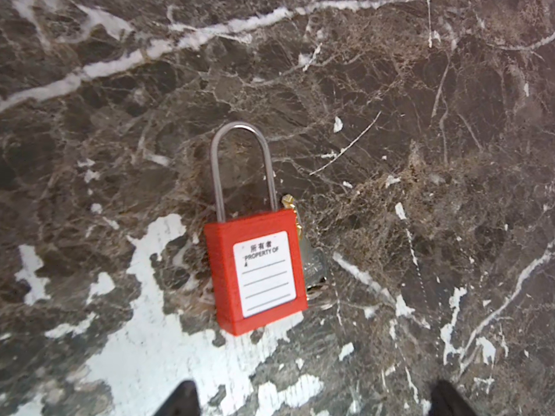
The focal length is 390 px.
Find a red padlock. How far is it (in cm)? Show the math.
Position in the image: (254, 277)
Edge pixels: (204, 233), (296, 219)
Apparent size = √((296 - 204)² + (233 - 219)²) = 93 px
True size ≈ 4.2 cm
Distance = focal length × true size / apparent size = 390 × 4.2 / 93 = 17.6 cm
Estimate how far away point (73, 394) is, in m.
0.149
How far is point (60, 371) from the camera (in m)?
0.147
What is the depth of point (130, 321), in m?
0.161
